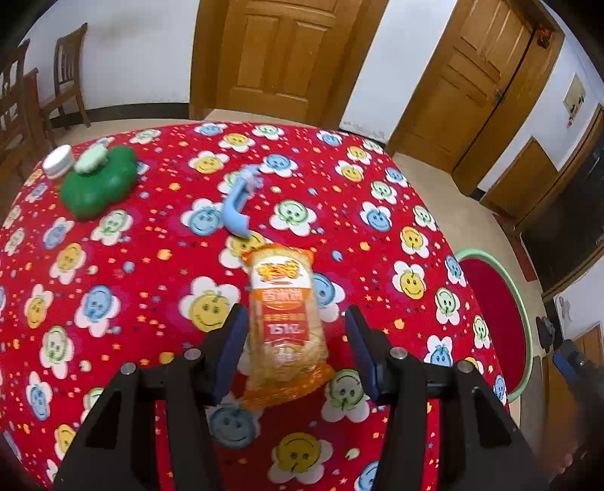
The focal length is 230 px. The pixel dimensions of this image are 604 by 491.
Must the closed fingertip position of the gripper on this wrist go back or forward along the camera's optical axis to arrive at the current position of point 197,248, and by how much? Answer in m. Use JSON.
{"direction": "forward", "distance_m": 0.026}

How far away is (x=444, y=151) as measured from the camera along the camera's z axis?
1581 mm

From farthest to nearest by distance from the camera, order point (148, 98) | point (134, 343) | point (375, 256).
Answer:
1. point (148, 98)
2. point (375, 256)
3. point (134, 343)

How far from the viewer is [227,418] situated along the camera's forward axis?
0.10 metres

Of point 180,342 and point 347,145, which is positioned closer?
point 180,342

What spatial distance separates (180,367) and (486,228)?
6.931 ft

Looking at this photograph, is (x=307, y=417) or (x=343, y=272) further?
(x=343, y=272)

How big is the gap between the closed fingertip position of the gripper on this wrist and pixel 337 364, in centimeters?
4.5

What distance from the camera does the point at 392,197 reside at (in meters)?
0.25

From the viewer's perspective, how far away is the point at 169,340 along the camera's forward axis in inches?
4.58

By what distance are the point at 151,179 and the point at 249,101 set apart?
1.53 metres

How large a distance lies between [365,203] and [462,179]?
81.17 inches

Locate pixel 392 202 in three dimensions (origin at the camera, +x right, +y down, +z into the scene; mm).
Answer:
(105, -54, 245)

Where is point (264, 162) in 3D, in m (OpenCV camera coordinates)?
(-0.036, -0.091, 0.230)

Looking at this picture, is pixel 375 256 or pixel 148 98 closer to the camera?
pixel 375 256

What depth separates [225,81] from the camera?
4.014 feet

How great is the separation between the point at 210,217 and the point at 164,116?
1624 millimetres

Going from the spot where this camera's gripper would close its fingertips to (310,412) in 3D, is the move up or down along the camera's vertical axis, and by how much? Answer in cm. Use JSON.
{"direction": "down", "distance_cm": 6.0}

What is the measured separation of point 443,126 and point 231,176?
1927mm

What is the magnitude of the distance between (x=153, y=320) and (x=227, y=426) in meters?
0.08

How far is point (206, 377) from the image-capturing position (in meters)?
0.07

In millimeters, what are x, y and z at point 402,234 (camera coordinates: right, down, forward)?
(103, -15, 218)

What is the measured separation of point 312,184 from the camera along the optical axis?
22.8 cm

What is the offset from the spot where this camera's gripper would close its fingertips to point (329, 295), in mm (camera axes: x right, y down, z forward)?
(21, -2, 30)

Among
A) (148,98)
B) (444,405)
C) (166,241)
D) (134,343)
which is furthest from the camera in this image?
(148,98)

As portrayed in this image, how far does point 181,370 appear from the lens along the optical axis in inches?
2.48

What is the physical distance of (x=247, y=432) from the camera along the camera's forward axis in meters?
0.10
